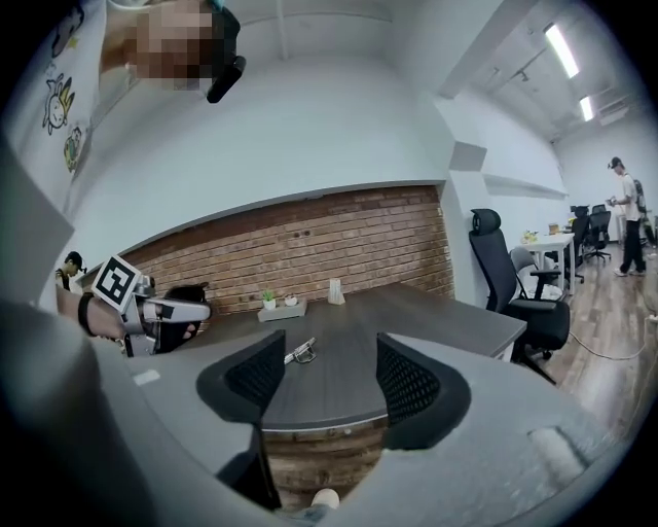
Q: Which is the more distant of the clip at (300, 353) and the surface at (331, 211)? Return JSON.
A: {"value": "surface at (331, 211)"}
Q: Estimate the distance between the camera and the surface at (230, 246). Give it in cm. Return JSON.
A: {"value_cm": 96.9}
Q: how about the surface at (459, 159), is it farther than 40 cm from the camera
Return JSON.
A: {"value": true}
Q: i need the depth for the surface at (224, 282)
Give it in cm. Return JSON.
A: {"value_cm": 96.6}
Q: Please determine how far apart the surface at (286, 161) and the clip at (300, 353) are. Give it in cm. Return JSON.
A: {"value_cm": 100.3}
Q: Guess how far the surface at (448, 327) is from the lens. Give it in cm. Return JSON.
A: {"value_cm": 36.6}
